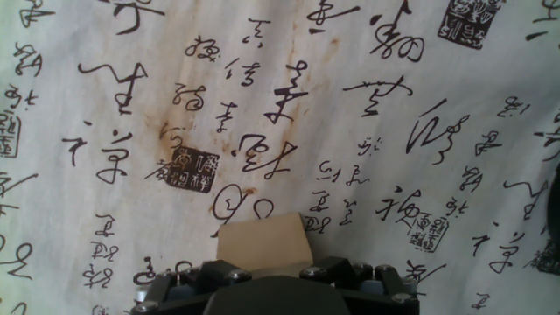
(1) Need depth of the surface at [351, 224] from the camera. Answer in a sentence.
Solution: In this image, the depth of the surface at [351, 224] is roughly 29.3 cm.
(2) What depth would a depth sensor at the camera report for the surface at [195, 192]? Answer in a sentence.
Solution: From where the picture was taken, the surface at [195, 192] is about 27.2 cm away.
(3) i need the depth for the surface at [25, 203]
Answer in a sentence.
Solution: From the viewpoint of this photo, the surface at [25, 203] is 26.1 cm away.
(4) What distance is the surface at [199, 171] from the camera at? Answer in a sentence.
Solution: The scene depth at the surface at [199, 171] is 26.8 cm.
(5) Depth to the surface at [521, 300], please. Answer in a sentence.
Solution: The estimated depth of the surface at [521, 300] from the camera is 33.3 cm.
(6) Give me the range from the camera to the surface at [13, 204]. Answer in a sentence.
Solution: The camera's distance to the surface at [13, 204] comes out to 26.0 cm.
